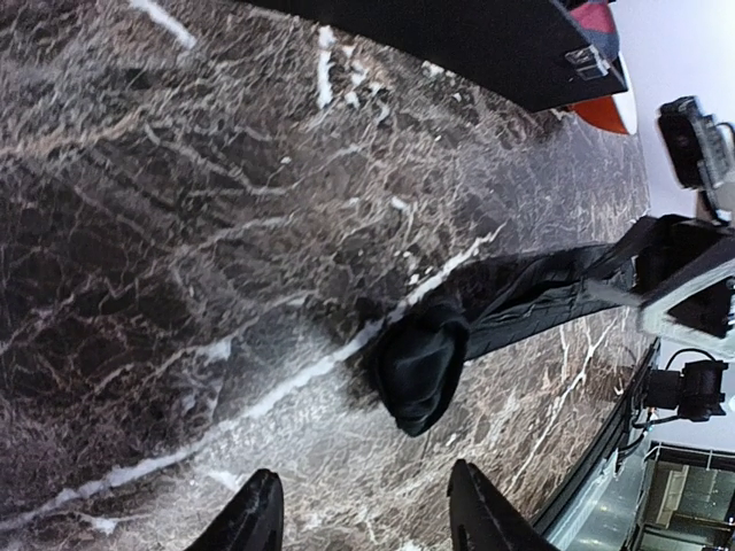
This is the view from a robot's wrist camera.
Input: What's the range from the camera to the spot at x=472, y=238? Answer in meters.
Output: around 0.20 m
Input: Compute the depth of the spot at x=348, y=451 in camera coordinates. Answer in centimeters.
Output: around 15 cm
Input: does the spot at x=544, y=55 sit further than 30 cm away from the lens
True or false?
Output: false
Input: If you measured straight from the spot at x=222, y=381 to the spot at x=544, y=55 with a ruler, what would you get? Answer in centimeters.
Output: around 20 cm
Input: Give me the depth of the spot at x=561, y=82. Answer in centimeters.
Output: around 19 cm
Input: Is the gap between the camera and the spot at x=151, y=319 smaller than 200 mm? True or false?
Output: true
